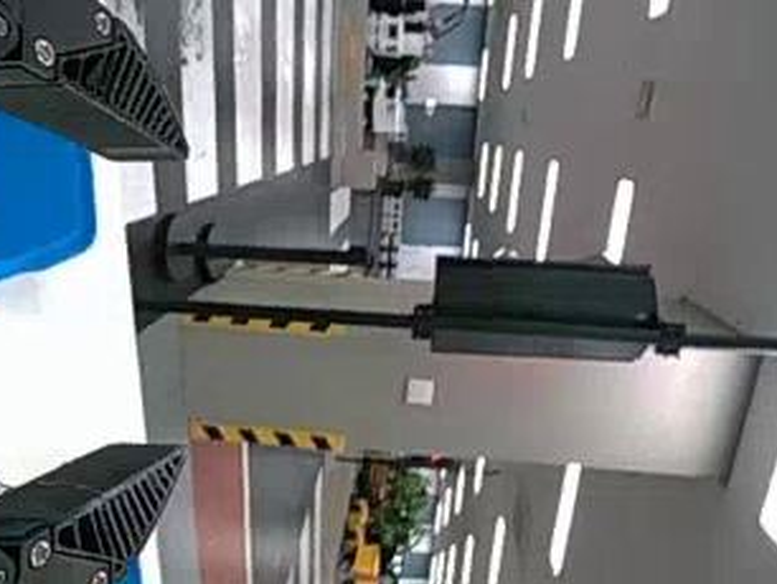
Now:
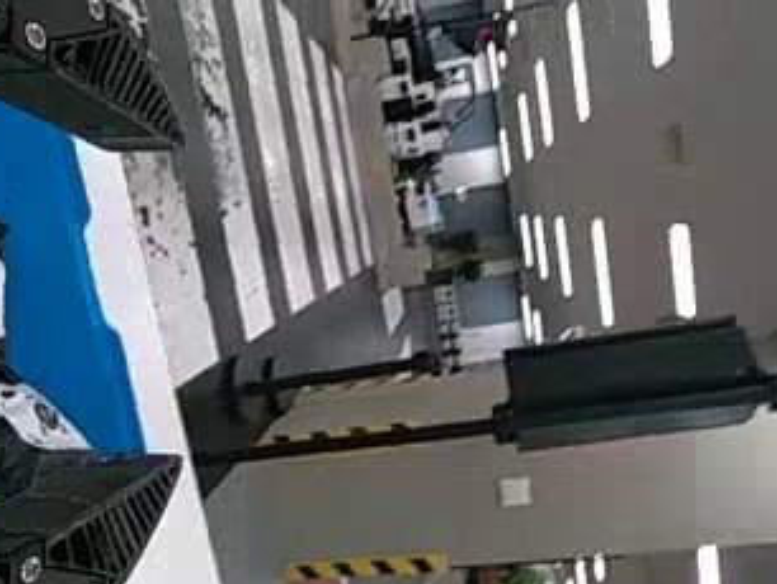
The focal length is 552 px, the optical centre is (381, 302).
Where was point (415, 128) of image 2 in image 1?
[398, 25]
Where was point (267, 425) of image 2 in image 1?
[196, 288]
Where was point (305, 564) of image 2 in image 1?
[212, 425]
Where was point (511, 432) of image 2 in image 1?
[428, 330]
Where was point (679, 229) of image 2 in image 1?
[625, 186]
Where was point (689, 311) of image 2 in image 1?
[613, 258]
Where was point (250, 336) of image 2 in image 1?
[191, 198]
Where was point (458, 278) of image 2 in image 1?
[408, 192]
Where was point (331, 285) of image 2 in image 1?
[282, 168]
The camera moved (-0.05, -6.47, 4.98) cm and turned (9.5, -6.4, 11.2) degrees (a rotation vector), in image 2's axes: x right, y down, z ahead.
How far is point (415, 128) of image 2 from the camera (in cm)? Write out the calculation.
In image 1: (398, 25)
Lens distortion: small
With the camera's turn undone = (398, 25) rotated by (-9.5, 6.4, -11.2) degrees = (414, 126)
Parallax in y = 126 - 128 = -2 px, too small to triangulate
Estimated depth ≈ 931.6 cm
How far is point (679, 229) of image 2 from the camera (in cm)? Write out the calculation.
In image 1: (625, 186)
Lens distortion: small
With the camera's turn undone = (625, 186) rotated by (-9.5, 6.4, -11.2) degrees = (675, 223)
Parallax in y = 223 - 229 = -6 px, too small to triangulate
Estimated depth ≈ 407.5 cm
